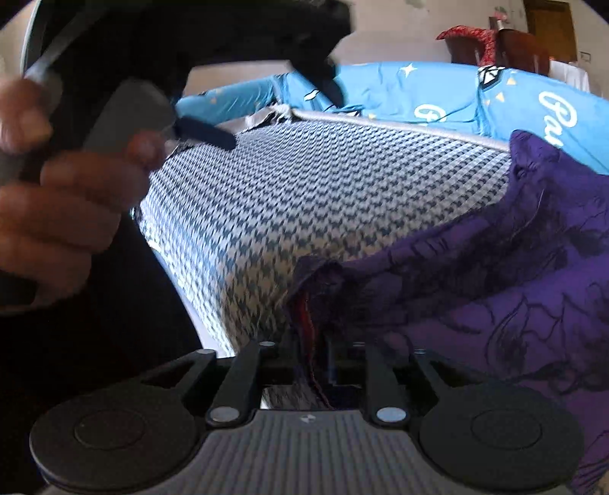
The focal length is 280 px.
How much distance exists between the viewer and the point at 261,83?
32.53 inches

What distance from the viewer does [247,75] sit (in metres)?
1.176

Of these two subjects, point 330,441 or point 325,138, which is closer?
point 330,441

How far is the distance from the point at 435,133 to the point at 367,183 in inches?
11.16

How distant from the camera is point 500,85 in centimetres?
37.8

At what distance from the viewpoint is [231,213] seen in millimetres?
356

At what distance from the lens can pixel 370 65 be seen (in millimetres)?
601

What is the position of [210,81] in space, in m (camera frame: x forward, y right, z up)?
(1.120, -0.468, 0.887)

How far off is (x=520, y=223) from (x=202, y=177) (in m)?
0.522

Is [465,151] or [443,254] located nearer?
[443,254]

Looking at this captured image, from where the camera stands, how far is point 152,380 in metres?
0.067

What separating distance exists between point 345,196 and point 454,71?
438 millimetres

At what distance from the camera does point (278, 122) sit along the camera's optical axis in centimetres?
80.7

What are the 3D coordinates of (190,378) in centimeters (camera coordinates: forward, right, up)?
(6.9, -3.2, -3.1)

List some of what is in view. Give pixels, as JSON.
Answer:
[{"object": "purple cloth", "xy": [495, 289]}]

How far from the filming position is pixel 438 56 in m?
1.384

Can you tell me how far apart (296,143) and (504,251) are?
1.636 ft

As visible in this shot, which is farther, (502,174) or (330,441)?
(502,174)
